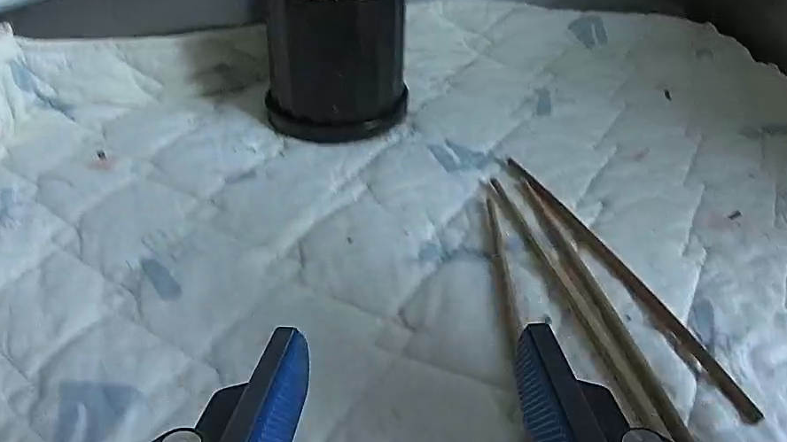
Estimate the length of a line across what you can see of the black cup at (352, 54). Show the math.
Actual size: about 9.8 cm
Edge pixels: (268, 57), (403, 53)
Apparent size = sqrt((403 - 268)^2 + (57 - 53)^2) = 135 px
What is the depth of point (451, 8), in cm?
50.6
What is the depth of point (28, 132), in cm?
39.2
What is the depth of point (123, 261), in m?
0.29
